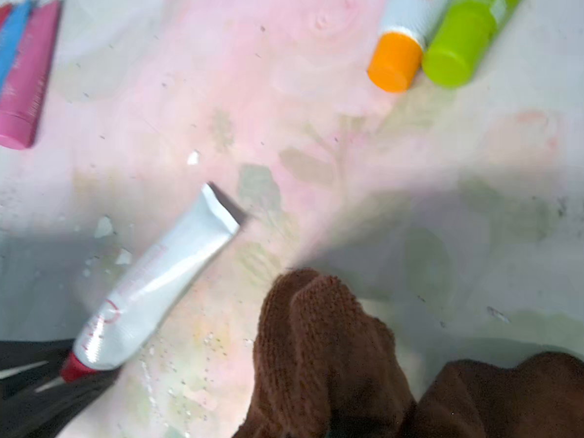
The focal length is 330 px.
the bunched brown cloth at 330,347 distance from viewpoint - 82 mm
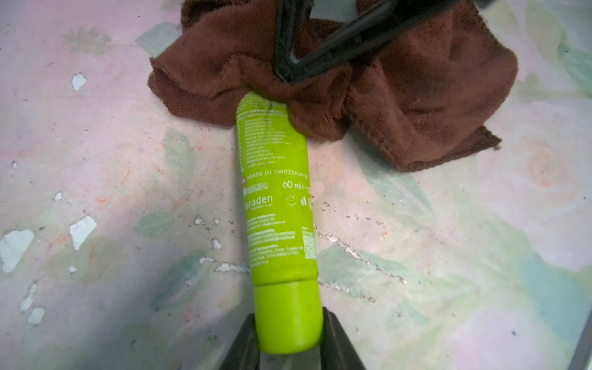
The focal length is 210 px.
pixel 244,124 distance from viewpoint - 105 mm
